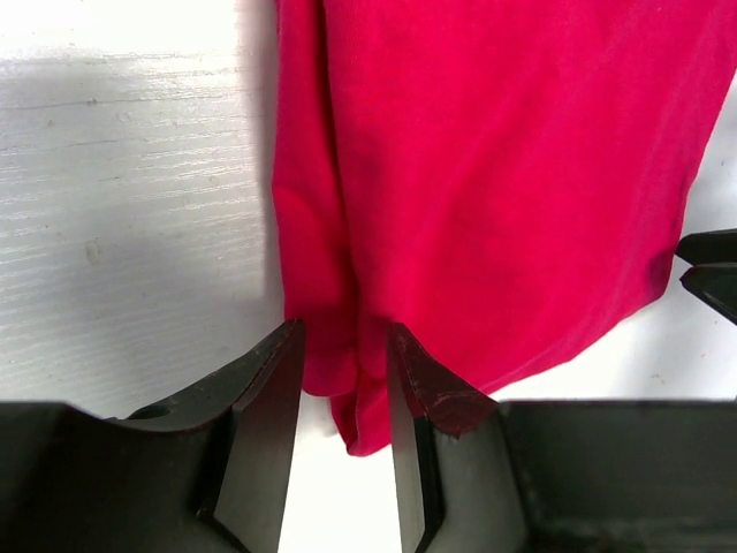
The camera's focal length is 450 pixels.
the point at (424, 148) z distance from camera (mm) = 132
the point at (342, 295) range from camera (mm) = 152
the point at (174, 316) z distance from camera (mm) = 147
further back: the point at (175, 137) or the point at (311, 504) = point at (311, 504)
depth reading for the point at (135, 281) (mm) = 137
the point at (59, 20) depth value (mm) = 105
